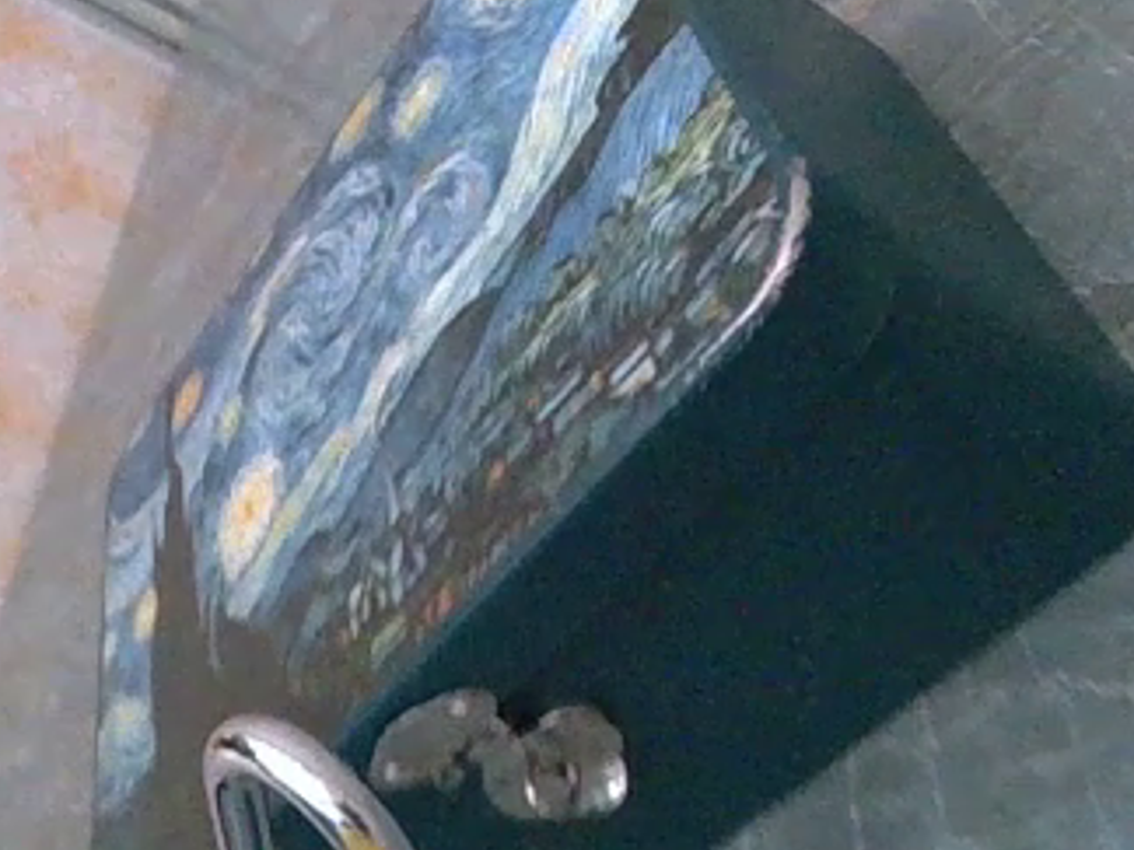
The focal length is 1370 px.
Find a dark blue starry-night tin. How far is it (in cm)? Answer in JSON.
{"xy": [642, 386], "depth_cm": 15.3}
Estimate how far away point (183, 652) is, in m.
0.240
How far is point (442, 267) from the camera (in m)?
0.205
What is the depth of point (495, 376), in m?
0.180
